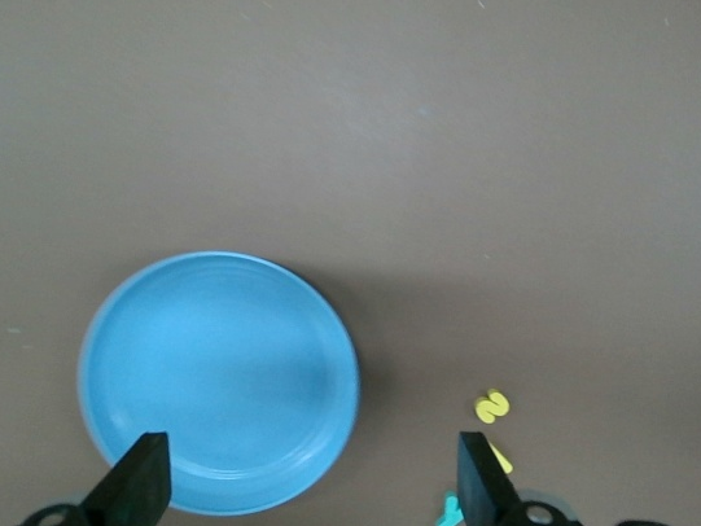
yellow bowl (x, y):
Yellow bowl not visible.
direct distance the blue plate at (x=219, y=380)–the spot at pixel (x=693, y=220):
37.7 cm.
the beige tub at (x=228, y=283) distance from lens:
No beige tub in this image.
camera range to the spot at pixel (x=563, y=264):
37.9 cm.
